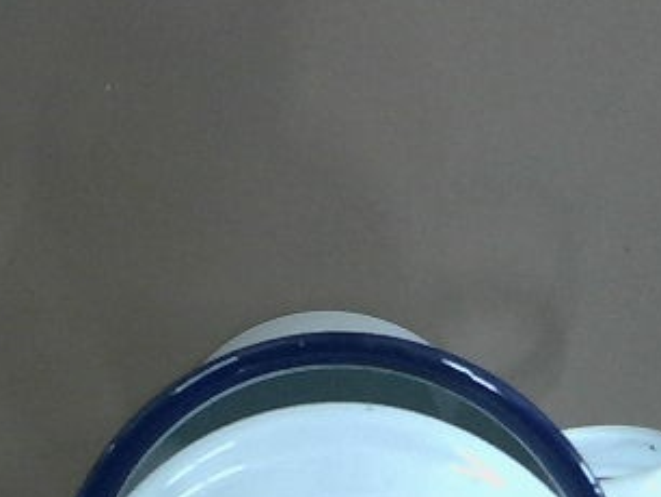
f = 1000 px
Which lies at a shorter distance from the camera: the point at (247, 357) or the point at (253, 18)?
the point at (247, 357)

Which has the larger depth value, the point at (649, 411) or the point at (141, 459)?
the point at (649, 411)

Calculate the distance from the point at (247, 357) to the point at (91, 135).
about 0.121 m

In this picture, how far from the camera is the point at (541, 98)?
about 0.290 m

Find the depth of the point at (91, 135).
about 0.286 m

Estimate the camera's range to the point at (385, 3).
about 0.287 m

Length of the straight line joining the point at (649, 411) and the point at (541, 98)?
about 0.095 m

